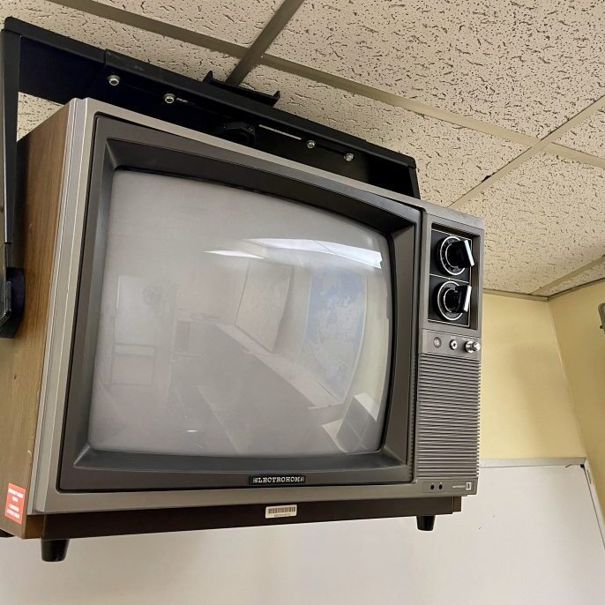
Depth estimate for the speaker grille cover at x=447, y=418, please. Use m. Roughly is fine.
1.11
From where the camera is, is the black bracket arm the more distant one compared to the wood grain side panel at x=27, y=343? Yes or no?
Yes.
How far from the camera would you say the spot at pixel x=189, y=330 is? Use m. Roughly is fine.
0.93
What's the straight distance from the speaker grille cover at x=447, y=418 over to the crt television at x=220, y=342? Use m. Roughly is fine.
0.36
distance camera the crt television
Use m. Roughly is fine.
0.95
If I'm looking through this camera, how far away is the spot at pixel x=466, y=43? Use m. Roughly is fine.
1.07
checking depth order, the spot at pixel x=372, y=211 or the spot at pixel x=33, y=439 nearer the camera?
spot at pixel x=33, y=439
